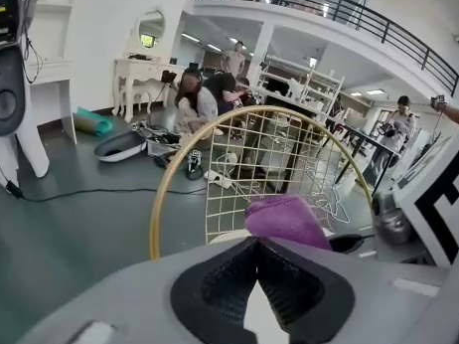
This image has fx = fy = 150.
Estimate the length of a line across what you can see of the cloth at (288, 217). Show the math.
Real span: about 8.1 cm
Edges: (247, 210), (319, 224)
Apparent span = sqrt((319 - 247)^2 + (224 - 210)^2) = 73 px
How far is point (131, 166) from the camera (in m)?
0.952
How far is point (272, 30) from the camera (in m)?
2.806
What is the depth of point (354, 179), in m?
2.143
